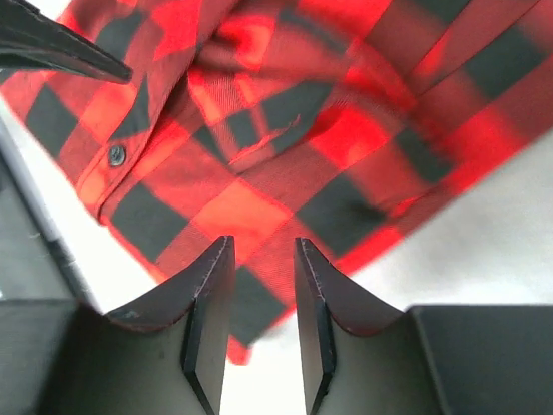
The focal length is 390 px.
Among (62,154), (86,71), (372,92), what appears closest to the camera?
(86,71)

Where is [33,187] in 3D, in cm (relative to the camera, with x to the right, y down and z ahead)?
(-23.6, -1.9, 37.4)

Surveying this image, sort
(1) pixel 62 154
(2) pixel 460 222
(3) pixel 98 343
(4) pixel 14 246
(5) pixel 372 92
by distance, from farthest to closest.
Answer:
(4) pixel 14 246 → (1) pixel 62 154 → (2) pixel 460 222 → (5) pixel 372 92 → (3) pixel 98 343

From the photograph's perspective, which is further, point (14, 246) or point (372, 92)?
point (14, 246)

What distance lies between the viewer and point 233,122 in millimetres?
207

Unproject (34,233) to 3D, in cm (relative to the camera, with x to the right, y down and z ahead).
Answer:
(-23.9, 2.5, 38.2)

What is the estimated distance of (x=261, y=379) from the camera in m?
0.29

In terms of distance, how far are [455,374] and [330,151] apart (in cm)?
18.9

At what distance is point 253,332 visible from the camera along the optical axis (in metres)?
0.24

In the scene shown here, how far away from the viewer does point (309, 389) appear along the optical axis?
0.308ft

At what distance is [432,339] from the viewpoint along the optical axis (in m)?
0.03

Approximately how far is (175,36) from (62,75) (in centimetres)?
8.7

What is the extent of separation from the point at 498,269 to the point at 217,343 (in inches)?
6.77

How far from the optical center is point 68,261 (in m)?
0.37

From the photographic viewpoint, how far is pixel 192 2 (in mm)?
210

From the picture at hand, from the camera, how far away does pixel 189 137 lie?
0.23m

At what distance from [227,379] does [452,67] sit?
10.34 inches

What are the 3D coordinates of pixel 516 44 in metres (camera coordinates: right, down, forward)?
(0.113, -0.077, 0.183)

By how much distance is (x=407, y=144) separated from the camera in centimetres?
19.6

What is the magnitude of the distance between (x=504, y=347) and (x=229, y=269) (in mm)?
97

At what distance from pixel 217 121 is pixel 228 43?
0.04m

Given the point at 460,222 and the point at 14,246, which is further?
the point at 14,246

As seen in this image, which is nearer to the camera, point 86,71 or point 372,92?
point 86,71
